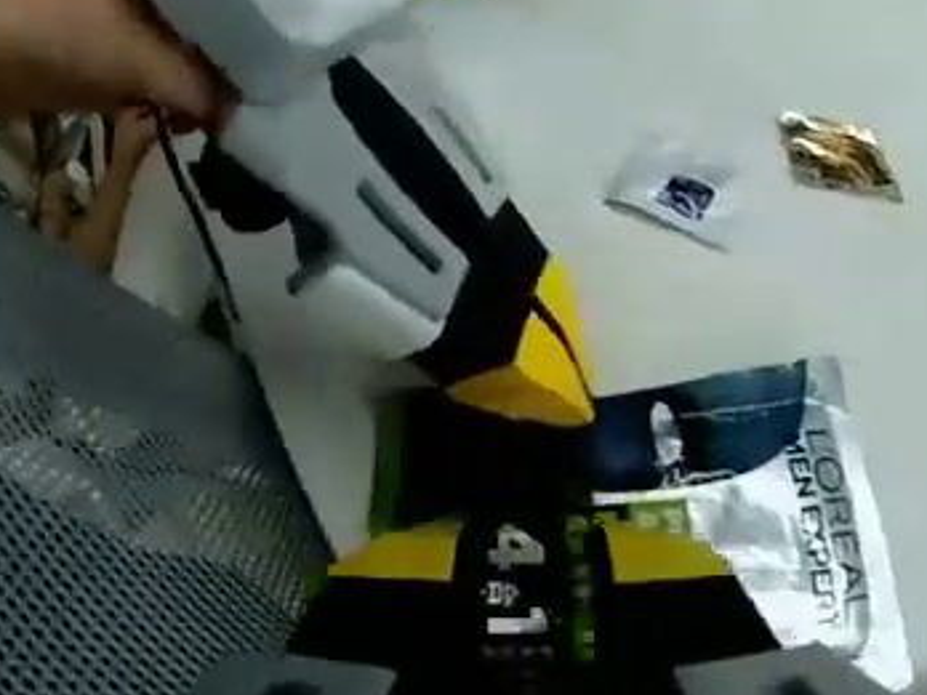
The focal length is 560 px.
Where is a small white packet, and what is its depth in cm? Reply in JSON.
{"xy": [667, 182], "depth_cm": 25.3}
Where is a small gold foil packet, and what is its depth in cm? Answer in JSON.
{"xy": [835, 155], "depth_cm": 26.5}
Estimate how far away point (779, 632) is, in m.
0.122
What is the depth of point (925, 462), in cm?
14.9
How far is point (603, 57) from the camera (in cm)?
34.7
